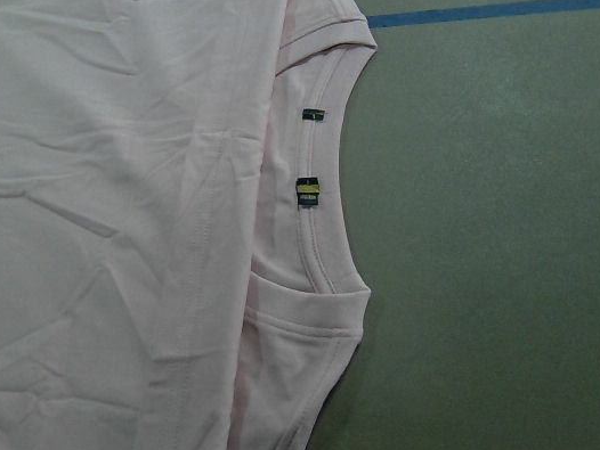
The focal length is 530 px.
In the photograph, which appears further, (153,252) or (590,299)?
(153,252)

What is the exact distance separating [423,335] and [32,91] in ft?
0.96

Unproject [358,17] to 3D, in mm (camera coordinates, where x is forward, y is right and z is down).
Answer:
(325, 36, -128)

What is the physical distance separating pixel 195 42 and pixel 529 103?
8.14 inches

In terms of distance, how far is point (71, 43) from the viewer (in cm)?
36.1

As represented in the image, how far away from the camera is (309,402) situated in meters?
0.24

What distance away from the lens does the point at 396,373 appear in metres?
0.24

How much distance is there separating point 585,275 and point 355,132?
13.4cm

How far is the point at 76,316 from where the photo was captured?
275 millimetres

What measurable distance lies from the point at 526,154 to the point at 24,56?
0.33 metres

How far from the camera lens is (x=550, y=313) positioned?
24.1cm

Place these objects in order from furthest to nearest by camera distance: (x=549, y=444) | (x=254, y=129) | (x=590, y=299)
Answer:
1. (x=254, y=129)
2. (x=590, y=299)
3. (x=549, y=444)

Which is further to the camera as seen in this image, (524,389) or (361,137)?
(361,137)

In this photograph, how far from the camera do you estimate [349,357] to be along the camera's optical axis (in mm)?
244

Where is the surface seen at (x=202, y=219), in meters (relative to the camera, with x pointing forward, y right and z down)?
(0.282, -0.053, -0.003)

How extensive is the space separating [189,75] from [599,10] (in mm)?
243

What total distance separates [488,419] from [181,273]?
0.519 ft

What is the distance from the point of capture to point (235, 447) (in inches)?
9.32

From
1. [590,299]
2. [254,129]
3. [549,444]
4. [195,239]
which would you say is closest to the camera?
[549,444]

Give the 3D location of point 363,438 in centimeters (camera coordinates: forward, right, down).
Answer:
(23.2, 2.7, 9.3)

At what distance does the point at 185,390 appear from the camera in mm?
247

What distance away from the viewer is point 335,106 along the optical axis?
30.4 cm
